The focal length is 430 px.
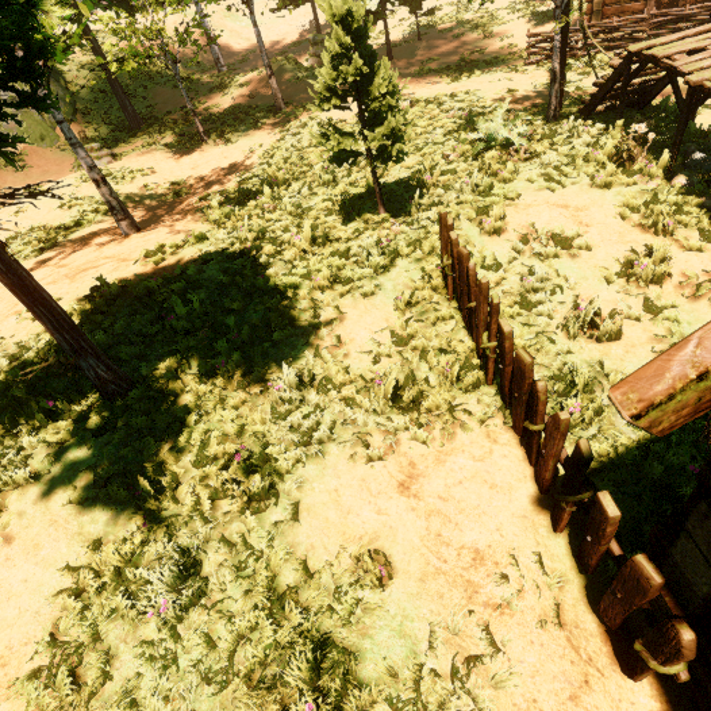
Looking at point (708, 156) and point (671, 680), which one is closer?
point (671, 680)

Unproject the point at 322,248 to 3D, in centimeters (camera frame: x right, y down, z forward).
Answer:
(-61, -204, 840)

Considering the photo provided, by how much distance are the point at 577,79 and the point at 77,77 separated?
23.9 meters

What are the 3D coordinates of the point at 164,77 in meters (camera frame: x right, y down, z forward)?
(-10.29, -15.01, 24.48)

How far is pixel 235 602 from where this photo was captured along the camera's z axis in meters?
4.09

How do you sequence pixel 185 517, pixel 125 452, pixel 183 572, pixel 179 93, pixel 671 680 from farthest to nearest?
pixel 179 93, pixel 125 452, pixel 185 517, pixel 183 572, pixel 671 680

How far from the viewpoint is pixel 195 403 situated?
579 centimetres

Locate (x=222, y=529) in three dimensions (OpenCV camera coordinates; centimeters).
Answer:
(-141, 186, 465)

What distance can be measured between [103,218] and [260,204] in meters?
5.51

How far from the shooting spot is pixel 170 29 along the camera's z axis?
30.9 m

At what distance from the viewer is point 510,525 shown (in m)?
4.33

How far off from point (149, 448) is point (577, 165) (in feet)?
28.5

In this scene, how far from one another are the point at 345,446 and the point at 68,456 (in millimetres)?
3408

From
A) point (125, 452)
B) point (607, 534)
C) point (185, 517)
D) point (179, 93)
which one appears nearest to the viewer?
point (607, 534)

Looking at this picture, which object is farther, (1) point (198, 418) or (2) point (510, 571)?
(1) point (198, 418)

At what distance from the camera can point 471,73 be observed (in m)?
16.6

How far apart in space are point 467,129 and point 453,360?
315 inches

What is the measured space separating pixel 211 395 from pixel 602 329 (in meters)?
5.23

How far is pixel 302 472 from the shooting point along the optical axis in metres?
4.94

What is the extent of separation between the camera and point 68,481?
5.21 meters

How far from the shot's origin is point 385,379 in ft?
18.4

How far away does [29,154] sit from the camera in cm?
2050

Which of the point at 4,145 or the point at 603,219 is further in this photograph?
the point at 603,219
